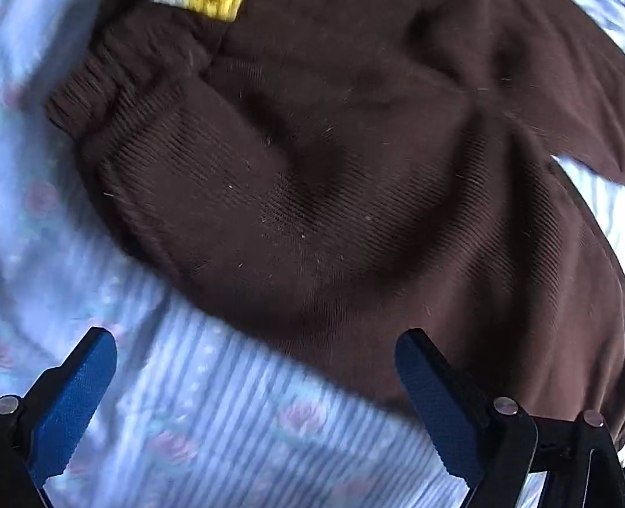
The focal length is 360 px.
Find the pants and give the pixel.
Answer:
(377, 140)

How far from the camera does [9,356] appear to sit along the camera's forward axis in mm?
92

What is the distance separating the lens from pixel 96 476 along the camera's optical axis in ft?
0.332

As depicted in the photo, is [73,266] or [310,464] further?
[310,464]

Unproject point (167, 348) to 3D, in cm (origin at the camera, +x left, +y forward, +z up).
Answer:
(4.6, 10.6, -3.2)

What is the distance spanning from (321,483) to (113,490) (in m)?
0.084

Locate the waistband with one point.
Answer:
(121, 70)

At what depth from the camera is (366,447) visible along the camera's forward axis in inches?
4.91

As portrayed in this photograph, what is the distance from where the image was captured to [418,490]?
0.443 ft

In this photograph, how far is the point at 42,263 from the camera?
0.309ft

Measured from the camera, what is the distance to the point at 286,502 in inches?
4.67

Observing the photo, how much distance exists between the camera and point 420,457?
0.132 m

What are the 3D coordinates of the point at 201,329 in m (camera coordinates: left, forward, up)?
(0.035, 0.109, -0.025)

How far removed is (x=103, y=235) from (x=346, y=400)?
102 millimetres

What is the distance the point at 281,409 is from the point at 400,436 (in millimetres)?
52

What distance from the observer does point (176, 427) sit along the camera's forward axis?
0.107 metres

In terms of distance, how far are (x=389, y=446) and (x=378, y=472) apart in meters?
0.014

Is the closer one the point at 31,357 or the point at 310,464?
the point at 31,357
